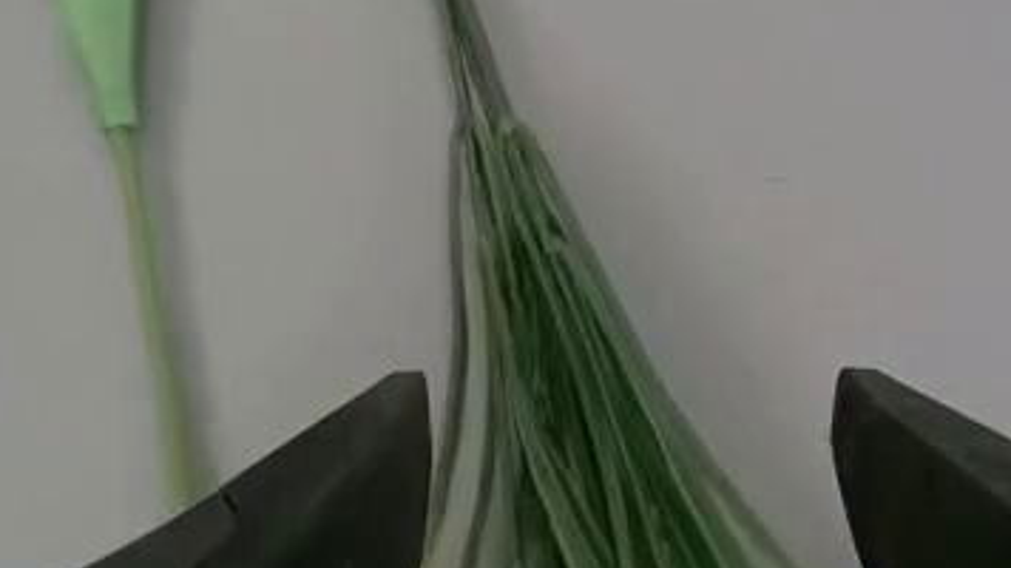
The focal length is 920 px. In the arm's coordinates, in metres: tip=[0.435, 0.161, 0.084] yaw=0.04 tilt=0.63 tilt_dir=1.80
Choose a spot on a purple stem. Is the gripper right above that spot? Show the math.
Purple stem: at (552, 450)
Spot straight below the gripper: (655, 447)
Offset right in the image ≈ -0.021 m
Offset up in the image ≈ -0.001 m
Image right, in the arm's axes = (cos(yaw), sin(yaw)) = (cos(0.04), sin(0.04)) = (0.999, 0.040)
Image up, in the arm's axes = (-sin(yaw), cos(yaw)) = (-0.040, 0.999)
Move = offset right × image right + offset up × image up = -0.021 × (0.999, 0.040) + (-0.001) × (-0.040, 0.999) = (-0.021, -0.002) m
Goal = tip + move = (0.435, 0.161) + (-0.021, -0.002) = (0.414, 0.159) m
Length of the move = √((-0.021)² + (-0.002)²) = 0.021 m
Lined up (within 0.02 m)? 0.021 ≥ 0.02, so no
